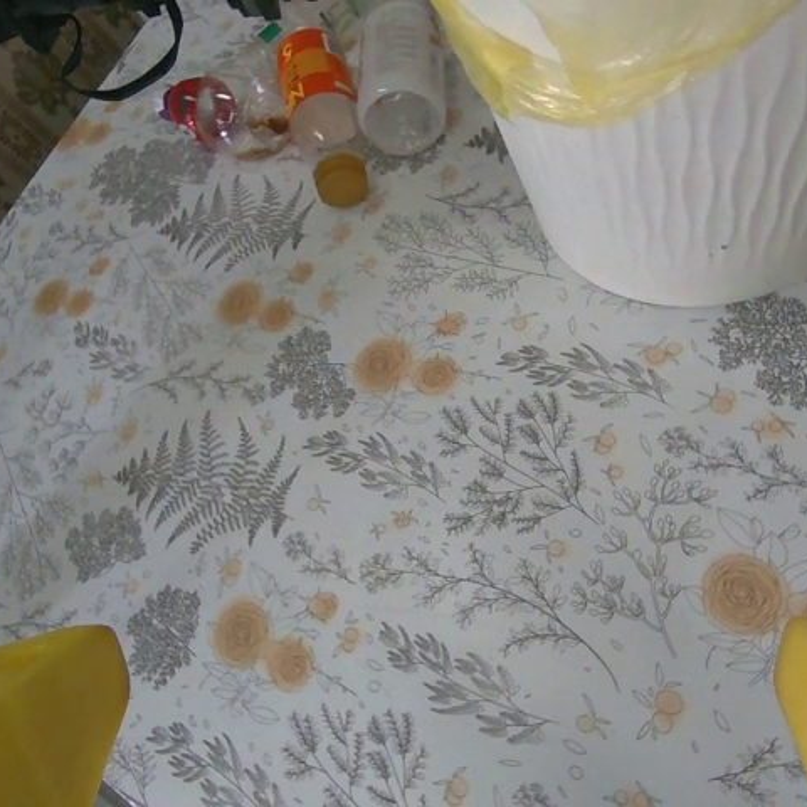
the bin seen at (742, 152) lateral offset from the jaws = 0.12 m to the right.
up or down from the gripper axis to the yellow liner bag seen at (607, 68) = Up.
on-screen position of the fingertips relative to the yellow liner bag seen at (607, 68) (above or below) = Below.
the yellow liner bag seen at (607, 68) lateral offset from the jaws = 0.06 m to the right.
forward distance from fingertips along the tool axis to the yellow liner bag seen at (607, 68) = 0.19 m.
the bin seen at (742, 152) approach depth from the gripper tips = 0.21 m.
